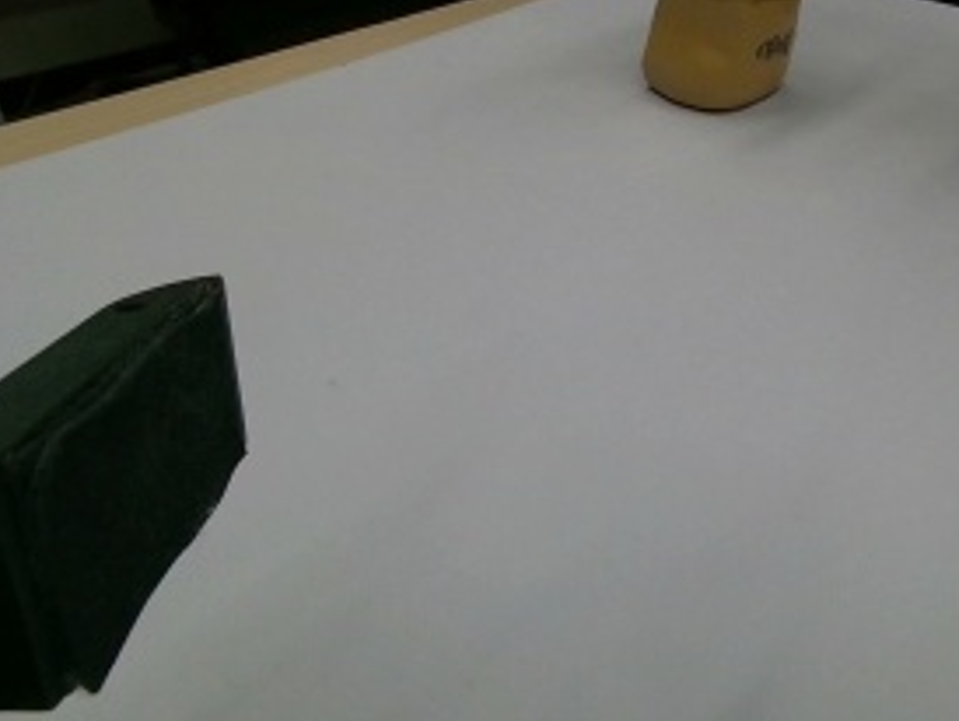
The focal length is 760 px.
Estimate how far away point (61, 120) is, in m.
0.431
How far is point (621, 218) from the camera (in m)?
0.322
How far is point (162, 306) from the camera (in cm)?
8.1
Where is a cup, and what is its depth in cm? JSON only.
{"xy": [726, 29], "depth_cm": 37.9}
